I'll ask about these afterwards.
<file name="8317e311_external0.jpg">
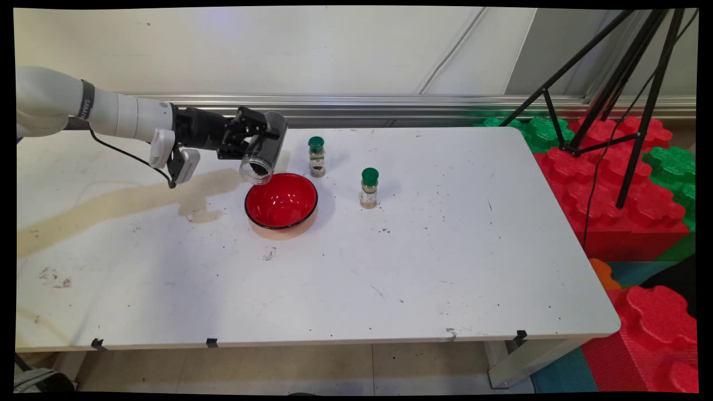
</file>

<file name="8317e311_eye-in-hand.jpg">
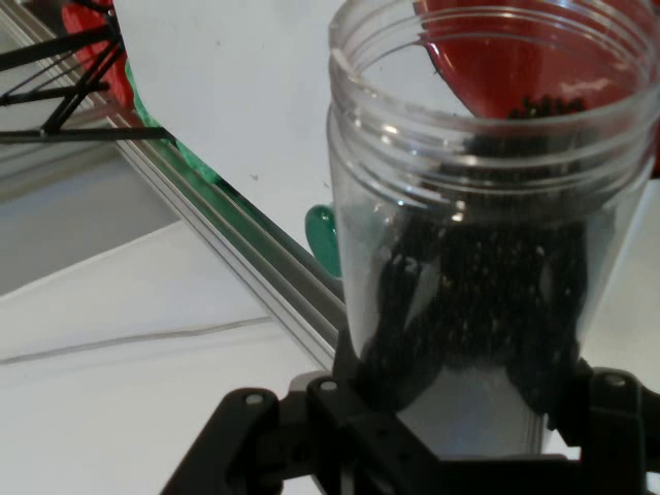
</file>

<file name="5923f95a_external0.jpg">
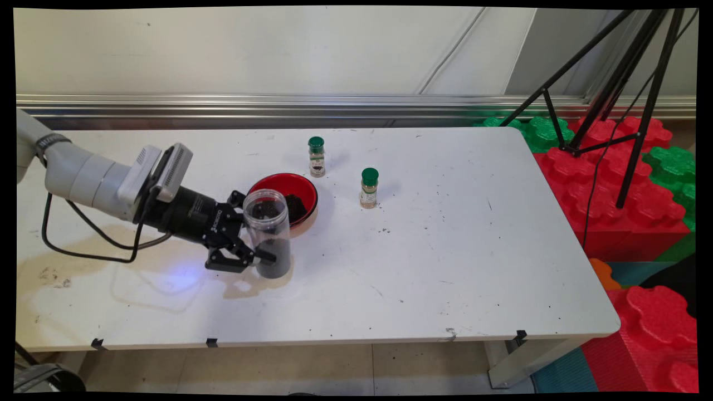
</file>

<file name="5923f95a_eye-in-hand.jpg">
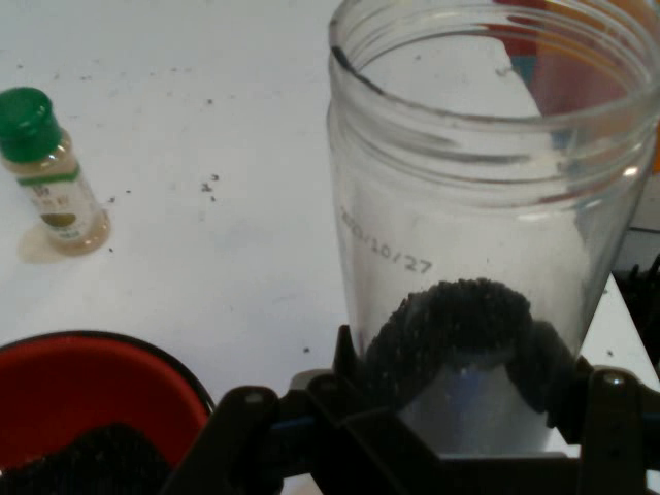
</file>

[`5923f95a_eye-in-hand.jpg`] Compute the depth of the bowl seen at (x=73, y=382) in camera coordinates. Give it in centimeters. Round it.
29cm.
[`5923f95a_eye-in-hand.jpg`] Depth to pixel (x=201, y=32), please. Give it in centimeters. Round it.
54cm.
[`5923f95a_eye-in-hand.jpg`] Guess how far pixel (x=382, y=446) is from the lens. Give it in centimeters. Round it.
10cm.
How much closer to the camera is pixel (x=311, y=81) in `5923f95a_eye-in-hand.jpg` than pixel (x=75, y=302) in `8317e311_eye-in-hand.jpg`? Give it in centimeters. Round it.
32cm.
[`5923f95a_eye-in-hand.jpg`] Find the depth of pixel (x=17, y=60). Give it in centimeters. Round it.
53cm.
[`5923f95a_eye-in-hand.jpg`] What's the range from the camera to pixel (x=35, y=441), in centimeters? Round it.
30cm.
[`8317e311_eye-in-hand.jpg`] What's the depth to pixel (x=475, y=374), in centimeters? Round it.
13cm.
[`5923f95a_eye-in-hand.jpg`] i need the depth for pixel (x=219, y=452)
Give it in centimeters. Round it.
11cm.
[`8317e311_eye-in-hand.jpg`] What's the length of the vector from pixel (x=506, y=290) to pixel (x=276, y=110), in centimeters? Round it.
40cm.
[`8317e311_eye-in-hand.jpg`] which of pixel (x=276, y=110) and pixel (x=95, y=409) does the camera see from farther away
Pixel (x=95, y=409).
